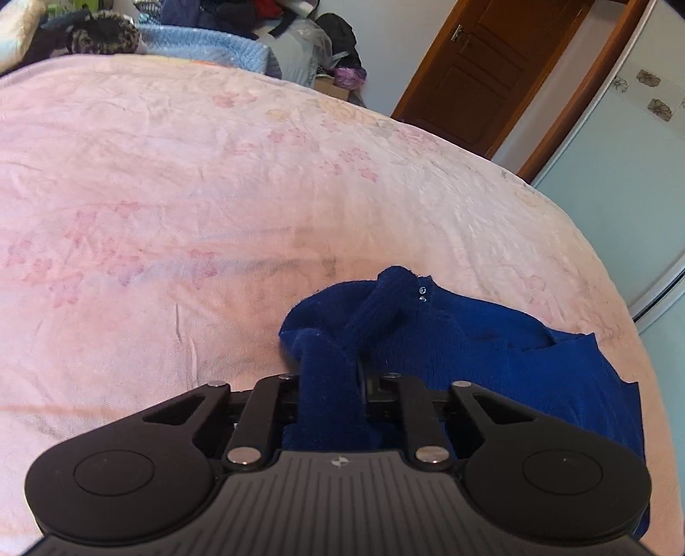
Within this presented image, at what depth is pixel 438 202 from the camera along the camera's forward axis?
349 millimetres

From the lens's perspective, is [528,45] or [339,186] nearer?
[339,186]

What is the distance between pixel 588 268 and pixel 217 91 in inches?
26.75

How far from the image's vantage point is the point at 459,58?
1.672 meters

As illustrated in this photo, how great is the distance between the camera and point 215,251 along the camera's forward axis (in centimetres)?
18.0

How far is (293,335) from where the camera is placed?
0.157m

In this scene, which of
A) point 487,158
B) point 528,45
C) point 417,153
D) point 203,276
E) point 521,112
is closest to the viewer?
point 203,276

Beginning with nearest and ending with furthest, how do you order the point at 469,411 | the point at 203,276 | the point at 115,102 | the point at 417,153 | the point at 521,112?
the point at 469,411 < the point at 203,276 < the point at 115,102 < the point at 417,153 < the point at 521,112

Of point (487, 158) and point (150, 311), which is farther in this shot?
point (487, 158)

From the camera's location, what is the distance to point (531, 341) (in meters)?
0.244

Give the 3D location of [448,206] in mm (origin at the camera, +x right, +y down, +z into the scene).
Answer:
(129, -91, 352)

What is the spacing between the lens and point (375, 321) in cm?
15.8

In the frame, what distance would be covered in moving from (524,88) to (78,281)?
8.878 ft

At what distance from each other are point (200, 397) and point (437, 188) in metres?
0.365

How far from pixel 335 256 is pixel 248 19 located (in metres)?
1.489

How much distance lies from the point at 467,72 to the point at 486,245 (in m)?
2.141

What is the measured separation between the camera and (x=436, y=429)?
67mm

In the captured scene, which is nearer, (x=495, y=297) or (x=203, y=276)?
(x=203, y=276)

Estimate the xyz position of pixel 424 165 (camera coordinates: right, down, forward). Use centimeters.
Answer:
(11.8, -16.2, 40.7)

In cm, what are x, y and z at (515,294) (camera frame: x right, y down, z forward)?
(18.4, 1.1, 29.6)

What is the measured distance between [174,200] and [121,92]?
0.219m

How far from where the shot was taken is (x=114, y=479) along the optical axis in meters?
0.043

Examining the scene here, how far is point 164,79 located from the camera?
11.94 inches
